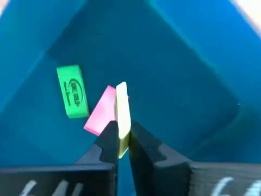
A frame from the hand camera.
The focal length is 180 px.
The width of the green eraser at (72, 92) is 0.02 metres.
The distance between the lens and the yellow-green eraser at (121, 109) is 0.10 metres.
The actual length of the green eraser at (72, 92) is close to 0.05 metres.
Relative to the camera, the green eraser at (72, 92) sits at a depth of 0.15 metres.
